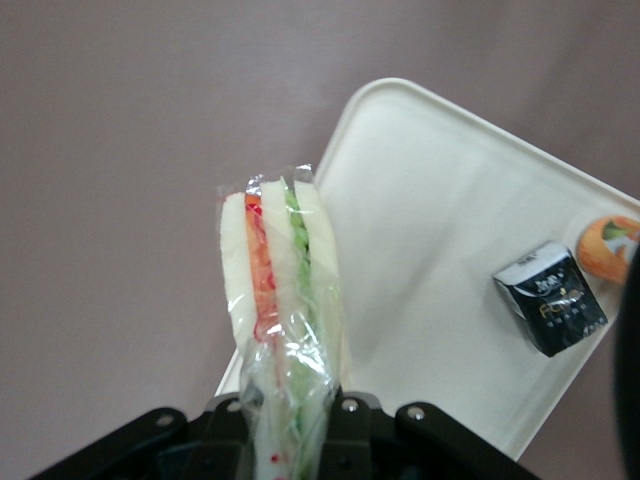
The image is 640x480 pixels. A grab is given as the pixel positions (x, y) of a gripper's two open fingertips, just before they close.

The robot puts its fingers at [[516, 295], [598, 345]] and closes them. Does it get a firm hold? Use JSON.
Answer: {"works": false, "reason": "finger_hits_object"}

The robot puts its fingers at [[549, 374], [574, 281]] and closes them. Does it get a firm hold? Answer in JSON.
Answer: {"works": false, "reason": "finger_hits_object"}

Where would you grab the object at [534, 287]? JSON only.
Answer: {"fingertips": [[501, 319], [586, 271]]}

